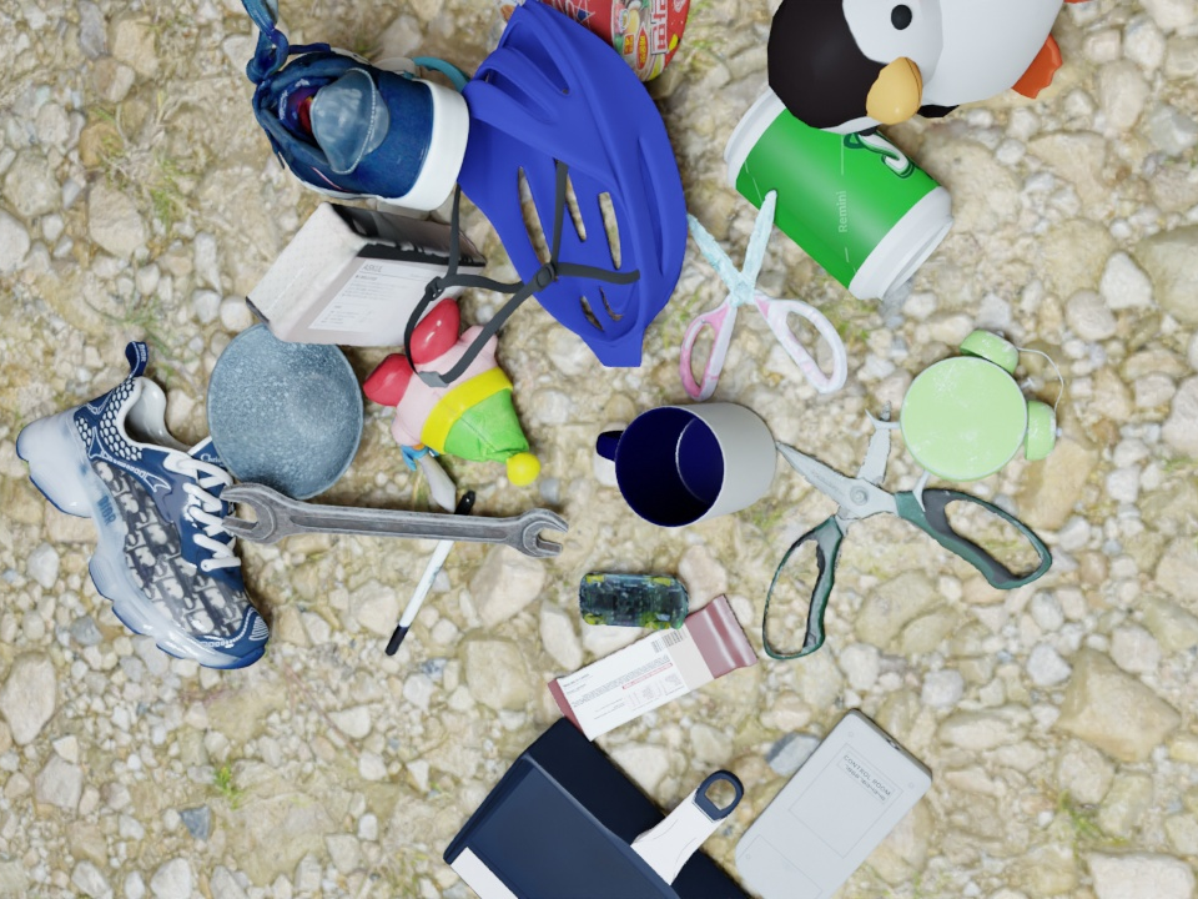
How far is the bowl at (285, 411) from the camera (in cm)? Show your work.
Edges: (291, 341), (291, 498)
Real size ≈ 12.1 cm
Size in the image = 498 - 341 = 157 px
Focal length ≈ 1150 px
Distance = focal length × real size / size in the image = 1150 × 12.1 / 157 = 88.6 cm
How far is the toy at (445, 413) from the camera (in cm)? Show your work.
Edges: (393, 353), (526, 485)
Real size ≈ 13.7 cm
Size in the image = √((526 - 393)² + (485 - 353)²) = 187 px
Distance = focal length × real size / size in the image = 1150 × 13.7 / 187 = 84.3 cm
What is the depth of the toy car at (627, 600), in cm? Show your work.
Edges: (579, 597), (688, 604)
Real size ≈ 8.0 cm
Size in the image = √((688 - 579)² + (604 - 597)²) = 109 px
Distance = focal length × real size / size in the image = 1150 × 8.0 / 109 = 84.4 cm
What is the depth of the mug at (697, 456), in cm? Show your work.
Edges: (596, 452), (777, 452)
Real size ≈ 12.3 cm
Size in the image = 777 - 596 = 181 px
Distance = focal length × real size / size in the image = 1150 × 12.3 / 181 = 78.1 cm
